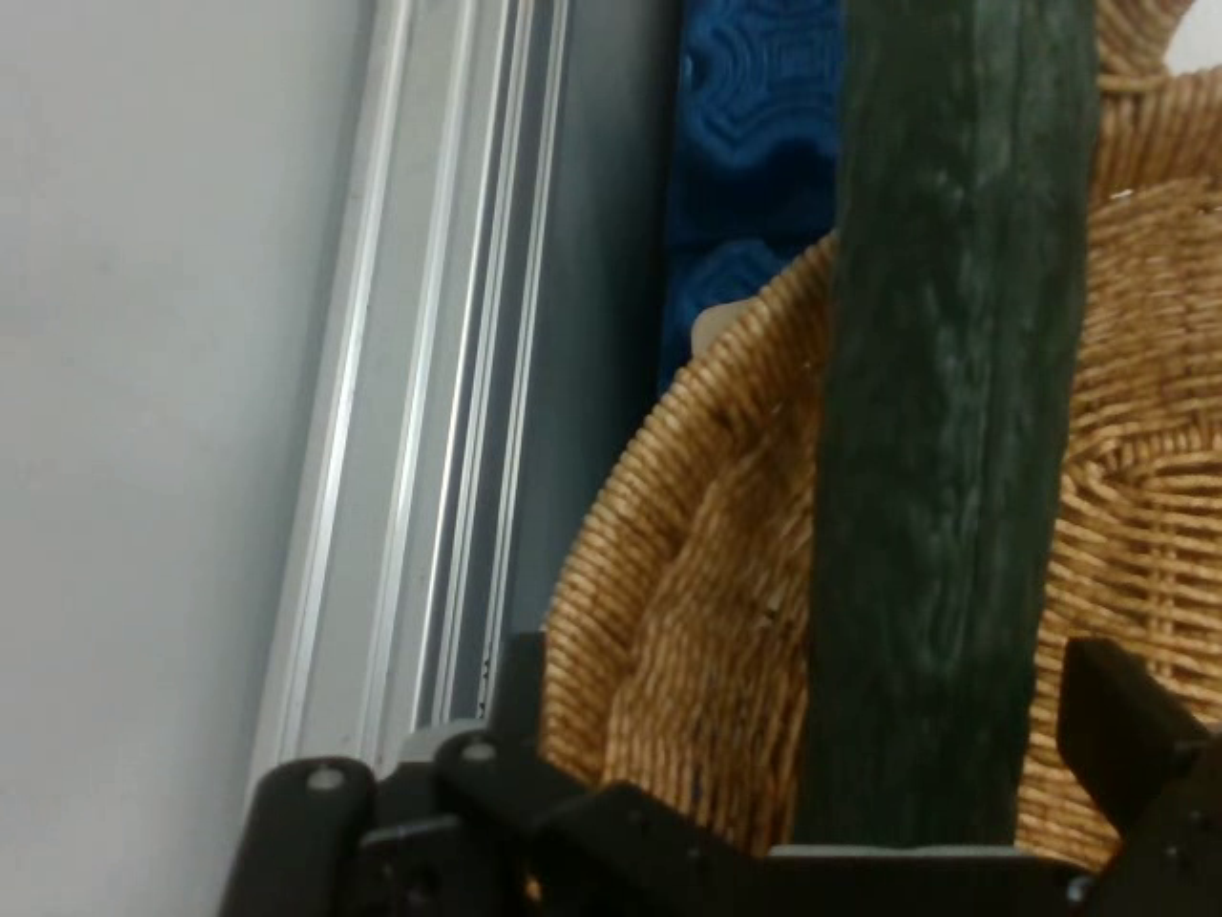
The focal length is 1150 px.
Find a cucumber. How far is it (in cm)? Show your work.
Location: (969, 106)
Edges: (826, 414), (1066, 428)
Size in pixels = √((1066 - 826)² + (428 - 414)²) = 240 px
Actual size ≈ 3.5 cm
Depth = focal length · actual size / size in pixels = 1150 · 3.5 / 240 = 16.8 cm
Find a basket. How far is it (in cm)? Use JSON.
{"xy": [676, 625], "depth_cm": 22.6}
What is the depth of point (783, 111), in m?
0.556
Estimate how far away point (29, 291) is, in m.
0.320
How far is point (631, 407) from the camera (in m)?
0.604
